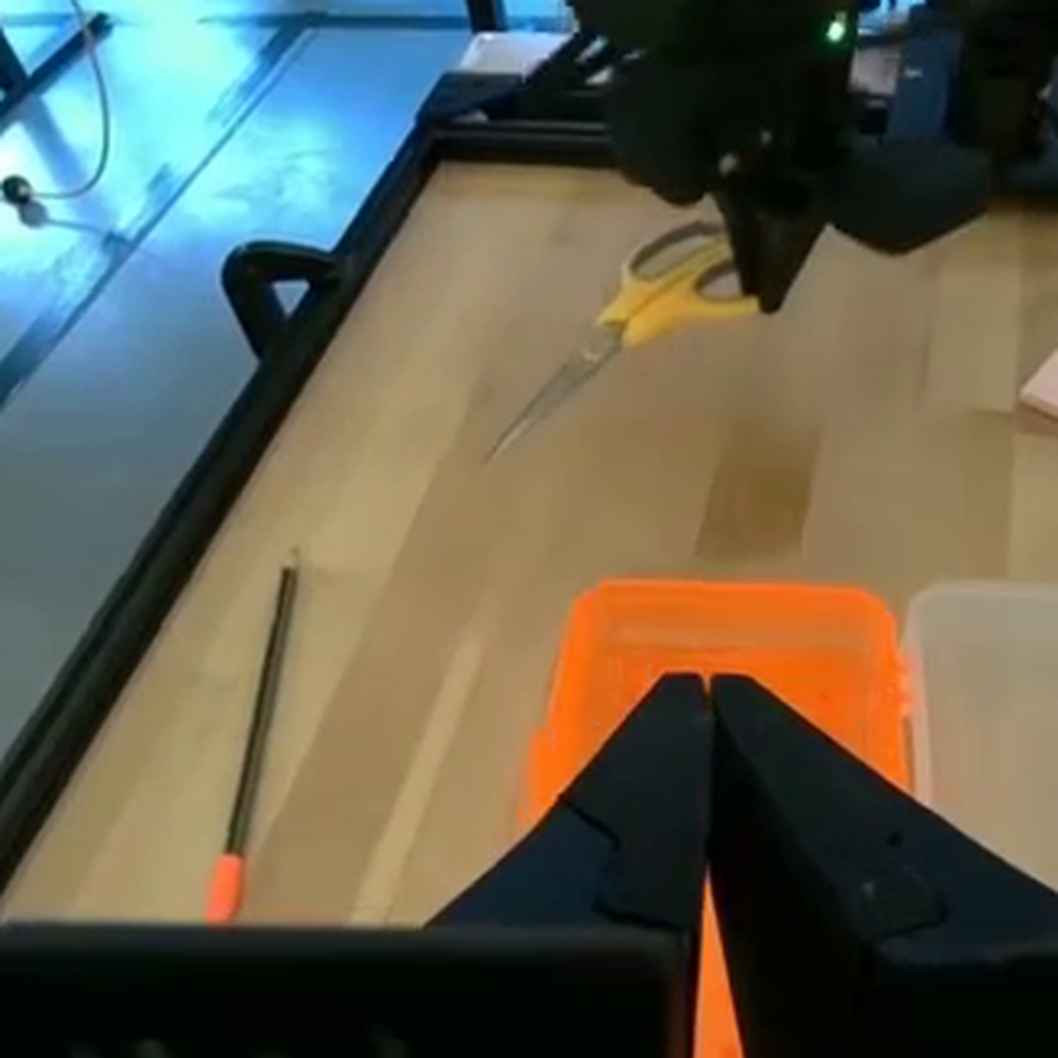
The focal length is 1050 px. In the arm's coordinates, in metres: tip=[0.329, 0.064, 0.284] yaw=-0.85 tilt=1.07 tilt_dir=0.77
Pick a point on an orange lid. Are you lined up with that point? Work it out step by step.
Orange lid: pixel (804, 637)
Going straight down, the gripper lands: below the picture
Gap right in the picture ~ 0.048 m
Gap up in the picture ~ 0.206 m
Picture right, in the arm's axes = (cos(yaw), sin(yaw)) = (cos(-0.85), sin(-0.85)) = (0.660, -0.751)
Picture up, in the arm's axes = (-sin(yaw), cos(yaw)) = (0.751, 0.660)
Move = gap right * picture right + gap up * picture up = 0.048 * (0.660, -0.751) + 0.206 * (0.751, 0.660) = (0.186, 0.100) m
New position = tip + move = (0.329, 0.064) + (0.186, 0.100) = (0.515, 0.164) m
Distance to move = sqrt(0.186**2 + 0.100**2) = 0.211 m
Lined up (within 0.02 m)? 0.211 >= 0.02, so no
